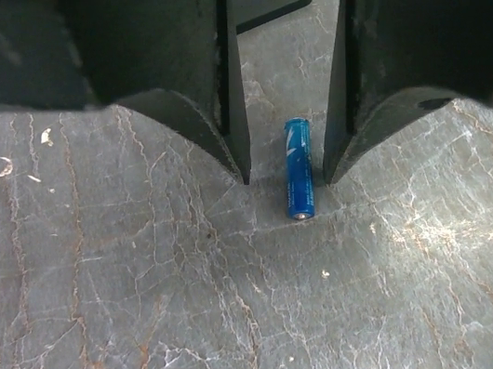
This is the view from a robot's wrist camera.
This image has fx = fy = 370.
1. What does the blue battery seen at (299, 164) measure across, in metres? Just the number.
0.010
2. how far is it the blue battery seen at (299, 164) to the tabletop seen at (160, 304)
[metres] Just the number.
0.080
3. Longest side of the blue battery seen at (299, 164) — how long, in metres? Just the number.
0.043
